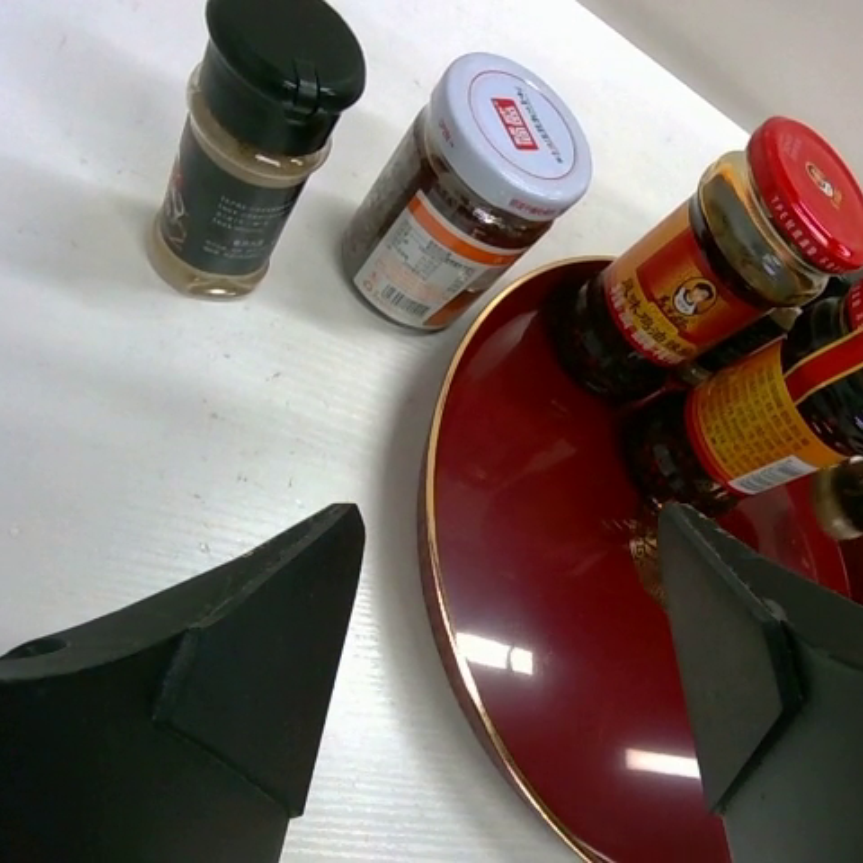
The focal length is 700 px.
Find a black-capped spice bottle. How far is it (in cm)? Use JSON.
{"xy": [281, 71], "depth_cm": 17.3}
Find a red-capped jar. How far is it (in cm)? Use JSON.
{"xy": [777, 220], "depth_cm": 24.4}
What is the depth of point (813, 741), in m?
0.069
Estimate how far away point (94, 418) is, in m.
0.216
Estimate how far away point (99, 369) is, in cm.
22.2
